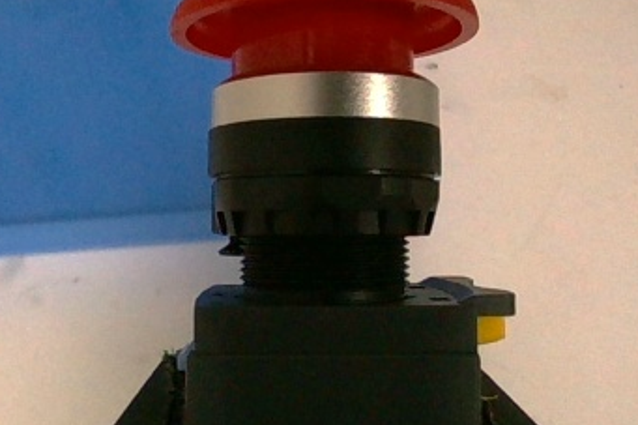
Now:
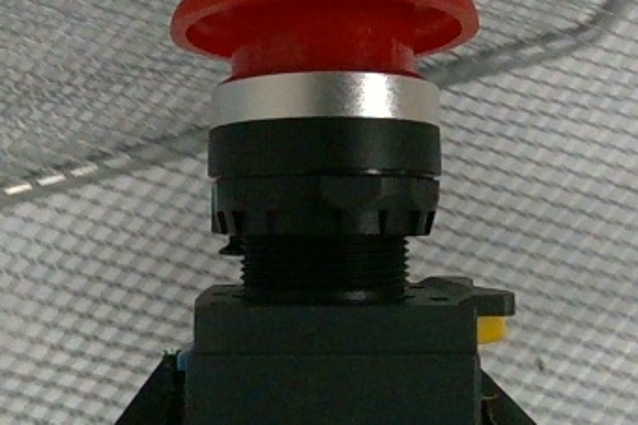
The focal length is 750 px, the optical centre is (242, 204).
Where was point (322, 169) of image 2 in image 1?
moved
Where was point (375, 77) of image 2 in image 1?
moved
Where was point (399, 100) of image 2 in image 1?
moved
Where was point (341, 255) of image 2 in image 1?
moved
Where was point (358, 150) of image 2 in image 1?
moved
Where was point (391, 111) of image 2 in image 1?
moved
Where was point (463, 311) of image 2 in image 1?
on the gripper
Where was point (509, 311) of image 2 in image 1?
on the gripper
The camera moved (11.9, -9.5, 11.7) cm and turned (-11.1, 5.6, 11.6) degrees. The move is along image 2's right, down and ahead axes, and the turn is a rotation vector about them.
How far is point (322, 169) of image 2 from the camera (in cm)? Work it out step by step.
Same point in image 1: it moved, so can't triangulate
Depth by eye ≈ 8.0 cm
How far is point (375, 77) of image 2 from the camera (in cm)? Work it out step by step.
Same point in image 1: it moved, so can't triangulate
Depth by eye ≈ 8.1 cm
